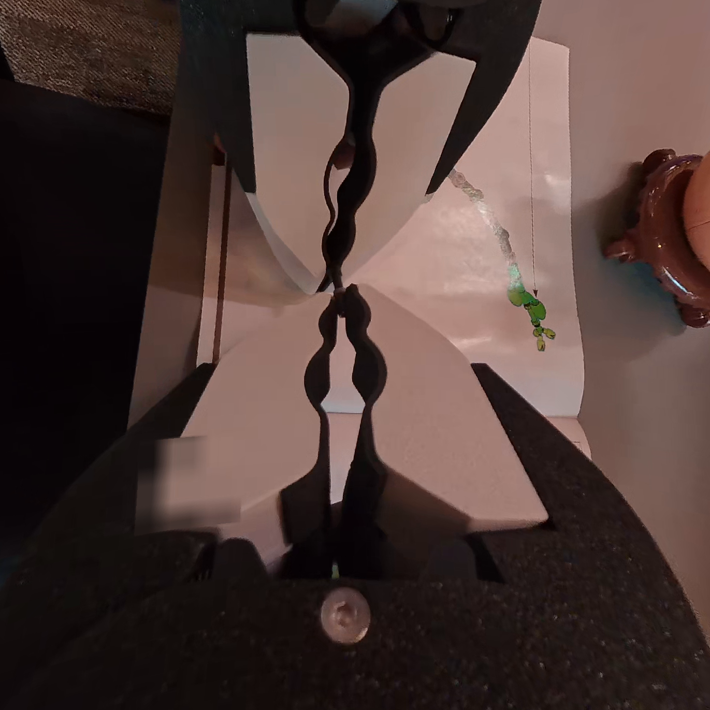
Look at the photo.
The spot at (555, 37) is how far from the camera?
approx. 21.6 cm
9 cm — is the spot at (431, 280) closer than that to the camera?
no
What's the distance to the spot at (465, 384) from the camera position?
approx. 9.0 cm
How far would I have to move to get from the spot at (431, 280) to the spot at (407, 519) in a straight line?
approx. 13.6 cm
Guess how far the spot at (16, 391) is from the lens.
approx. 25.0 cm
